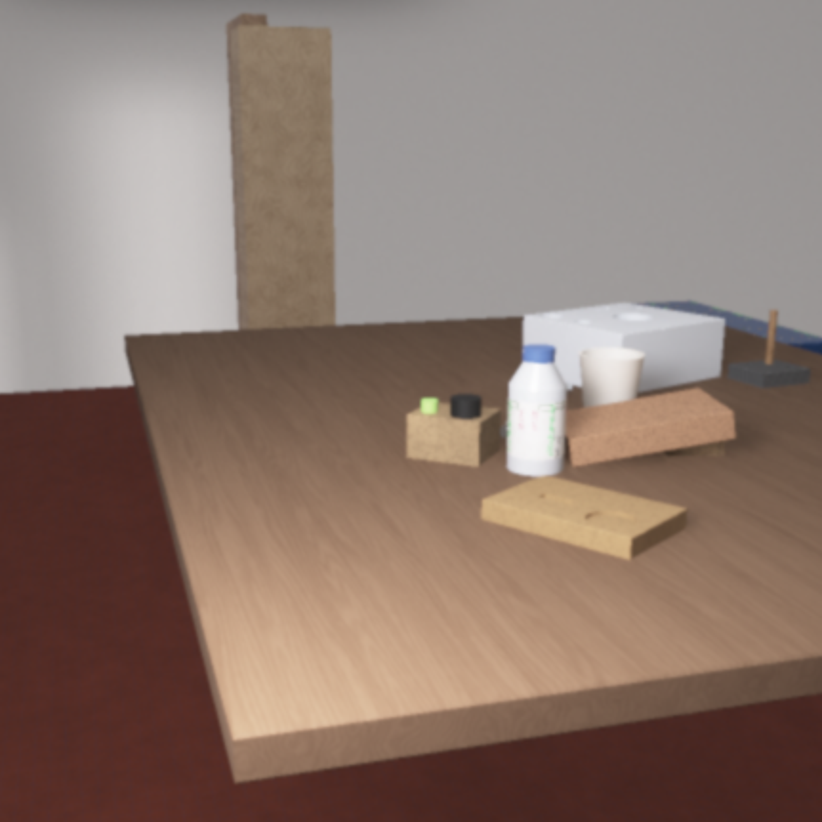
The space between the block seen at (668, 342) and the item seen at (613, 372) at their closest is 11.6 cm.
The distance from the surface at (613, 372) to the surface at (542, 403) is 17.0 cm.
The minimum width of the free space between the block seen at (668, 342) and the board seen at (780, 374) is 1.3 cm.
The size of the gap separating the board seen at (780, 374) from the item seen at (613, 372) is 26.5 cm.
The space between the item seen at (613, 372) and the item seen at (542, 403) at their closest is 11.6 cm.
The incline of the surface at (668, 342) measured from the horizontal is 90°.
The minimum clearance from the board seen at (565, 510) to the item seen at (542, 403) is 5.2 cm.
